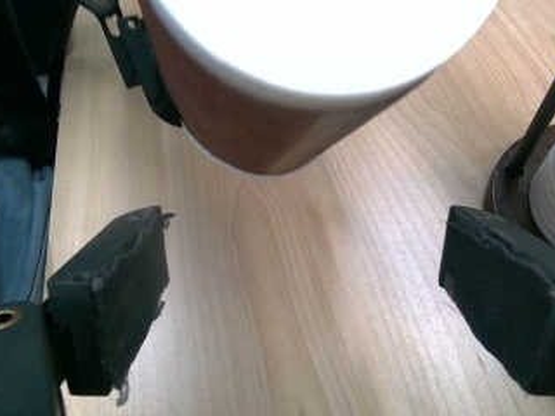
Is point (495, 56) further away from the camera than point (408, 383)? (Y/N)
=> Y.
how far away is point (318, 245) from the camera in this shot
Report lengths in cm.
=> It's about 20.0 centimeters away.
Distance between point (460, 129) and point (408, 383) please
Report lengths in cm.
=> Somewhere around 14.7 centimeters.
Determine whether point (182, 292) is positioned farther from the camera than point (377, 130). (Y/N)
=> N.
depth of point (460, 129)
Report lengths in cm.
=> Looks like 22.4 centimeters.
